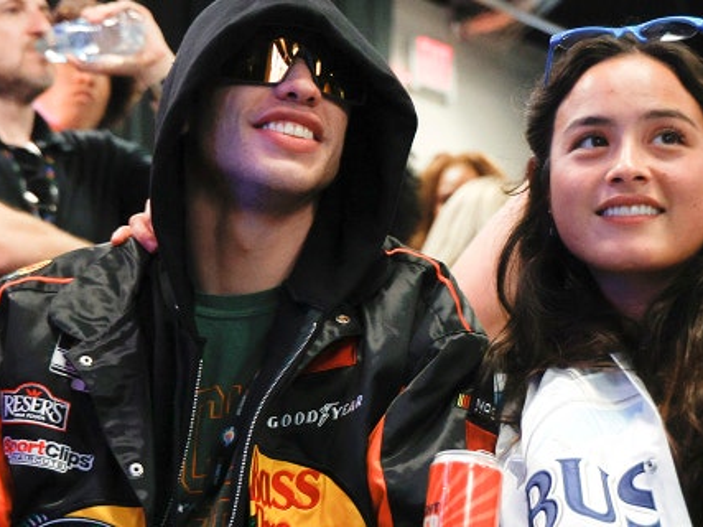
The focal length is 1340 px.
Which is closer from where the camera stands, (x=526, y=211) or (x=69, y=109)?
(x=526, y=211)

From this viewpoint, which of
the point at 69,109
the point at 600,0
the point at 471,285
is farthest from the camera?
the point at 600,0

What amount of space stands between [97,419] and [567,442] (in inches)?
27.0

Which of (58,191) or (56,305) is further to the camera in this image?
(58,191)

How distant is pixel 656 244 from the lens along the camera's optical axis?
189 centimetres

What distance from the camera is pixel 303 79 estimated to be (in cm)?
214

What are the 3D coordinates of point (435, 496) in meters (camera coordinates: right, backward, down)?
(0.10, -1.53, 0.27)

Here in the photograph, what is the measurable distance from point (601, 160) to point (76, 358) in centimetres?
81

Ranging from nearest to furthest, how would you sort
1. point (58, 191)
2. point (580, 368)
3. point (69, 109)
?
1. point (580, 368)
2. point (58, 191)
3. point (69, 109)

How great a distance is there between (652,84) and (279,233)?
646 mm

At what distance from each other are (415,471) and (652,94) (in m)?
0.64

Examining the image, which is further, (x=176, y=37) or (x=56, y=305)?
(x=176, y=37)

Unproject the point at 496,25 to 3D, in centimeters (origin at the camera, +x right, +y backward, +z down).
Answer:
(56, -515, -91)

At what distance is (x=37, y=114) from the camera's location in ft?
10.4

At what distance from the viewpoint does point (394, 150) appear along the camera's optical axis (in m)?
2.25

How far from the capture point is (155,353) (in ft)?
6.78

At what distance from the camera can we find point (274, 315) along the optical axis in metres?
2.14

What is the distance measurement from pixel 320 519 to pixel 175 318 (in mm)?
398

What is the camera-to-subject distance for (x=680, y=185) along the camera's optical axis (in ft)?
6.19

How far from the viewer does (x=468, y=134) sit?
5.11 meters

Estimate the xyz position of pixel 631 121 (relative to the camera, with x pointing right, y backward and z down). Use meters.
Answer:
(0.40, -1.92, -0.21)

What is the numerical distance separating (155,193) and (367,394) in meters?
0.48

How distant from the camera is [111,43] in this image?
3371 millimetres
